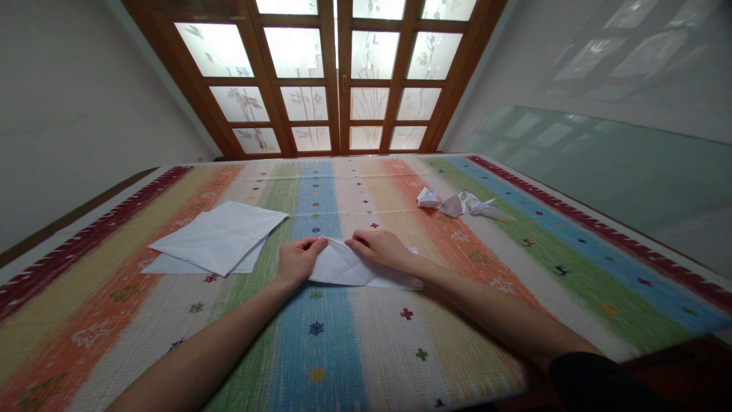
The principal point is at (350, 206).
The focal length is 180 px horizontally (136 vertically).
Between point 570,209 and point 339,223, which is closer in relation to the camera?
point 339,223

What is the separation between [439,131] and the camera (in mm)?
2087

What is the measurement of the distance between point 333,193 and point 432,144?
2.22 meters

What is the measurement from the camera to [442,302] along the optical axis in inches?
11.84

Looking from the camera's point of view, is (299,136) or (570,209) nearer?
(570,209)

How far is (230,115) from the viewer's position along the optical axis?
1.70 m

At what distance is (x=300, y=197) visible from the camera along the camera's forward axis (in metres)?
0.55

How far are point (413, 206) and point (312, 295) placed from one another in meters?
0.39

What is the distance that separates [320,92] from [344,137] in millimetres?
582

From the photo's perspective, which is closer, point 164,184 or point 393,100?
point 164,184

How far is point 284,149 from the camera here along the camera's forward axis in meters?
2.14

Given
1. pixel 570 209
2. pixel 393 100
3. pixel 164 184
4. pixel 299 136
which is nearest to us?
pixel 570 209

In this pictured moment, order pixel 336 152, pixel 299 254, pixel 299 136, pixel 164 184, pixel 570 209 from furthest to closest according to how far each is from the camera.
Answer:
pixel 336 152 > pixel 299 136 > pixel 164 184 > pixel 570 209 > pixel 299 254

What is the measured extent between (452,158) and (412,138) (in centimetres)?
159.5

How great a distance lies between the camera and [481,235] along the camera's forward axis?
0.44m

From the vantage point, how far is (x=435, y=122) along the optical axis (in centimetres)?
197.1

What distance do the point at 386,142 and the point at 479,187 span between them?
182.1 centimetres

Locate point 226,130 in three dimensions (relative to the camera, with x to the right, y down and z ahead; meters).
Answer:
(-1.305, -1.064, 1.871)

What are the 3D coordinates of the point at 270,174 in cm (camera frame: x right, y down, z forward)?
(-29.6, -15.8, 65.9)

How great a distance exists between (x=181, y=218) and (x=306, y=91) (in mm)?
1860

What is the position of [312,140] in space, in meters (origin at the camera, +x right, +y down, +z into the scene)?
(-0.445, -1.025, 2.076)

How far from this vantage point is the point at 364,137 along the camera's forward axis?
6.964 feet

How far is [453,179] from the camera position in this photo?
2.176 feet
